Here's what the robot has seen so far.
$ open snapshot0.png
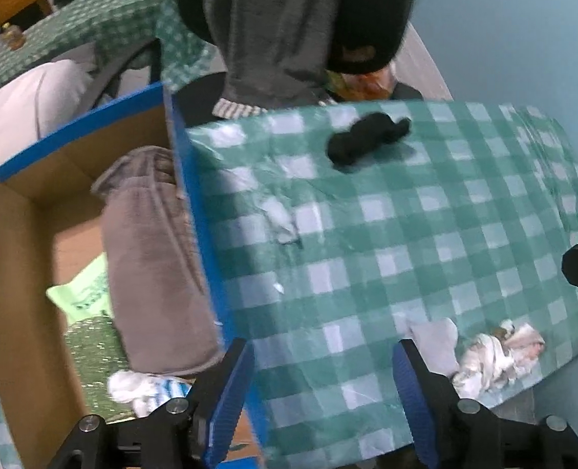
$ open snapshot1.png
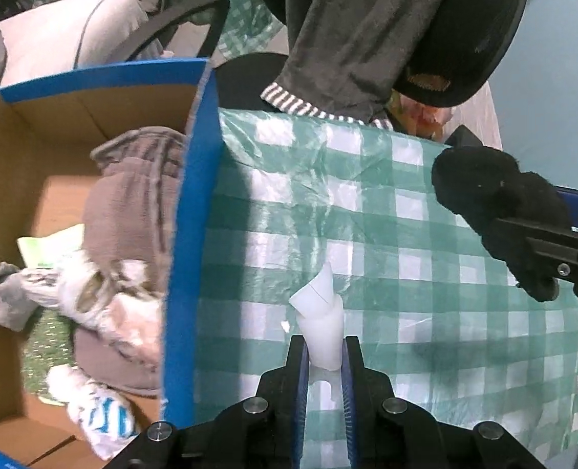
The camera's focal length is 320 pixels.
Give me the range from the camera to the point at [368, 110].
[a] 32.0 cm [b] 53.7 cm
b
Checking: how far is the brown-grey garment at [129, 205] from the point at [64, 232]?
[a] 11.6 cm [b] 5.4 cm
a
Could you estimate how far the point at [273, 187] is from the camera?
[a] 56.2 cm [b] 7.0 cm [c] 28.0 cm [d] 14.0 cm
c
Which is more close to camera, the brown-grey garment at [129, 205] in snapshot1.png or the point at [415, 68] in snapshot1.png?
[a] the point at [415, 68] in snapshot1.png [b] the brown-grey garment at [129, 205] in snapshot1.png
b
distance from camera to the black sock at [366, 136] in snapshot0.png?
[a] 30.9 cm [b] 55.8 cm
a
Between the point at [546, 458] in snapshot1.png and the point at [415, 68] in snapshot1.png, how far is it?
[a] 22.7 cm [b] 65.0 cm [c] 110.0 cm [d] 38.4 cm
b
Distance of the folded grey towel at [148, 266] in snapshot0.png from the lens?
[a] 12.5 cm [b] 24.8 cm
b
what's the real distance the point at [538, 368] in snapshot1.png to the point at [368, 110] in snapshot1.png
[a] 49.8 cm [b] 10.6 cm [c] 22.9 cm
a
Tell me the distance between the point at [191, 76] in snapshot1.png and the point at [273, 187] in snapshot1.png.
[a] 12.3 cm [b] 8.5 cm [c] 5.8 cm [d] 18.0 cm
a
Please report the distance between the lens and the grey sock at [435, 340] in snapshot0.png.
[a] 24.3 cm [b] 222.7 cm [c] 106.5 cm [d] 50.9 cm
a
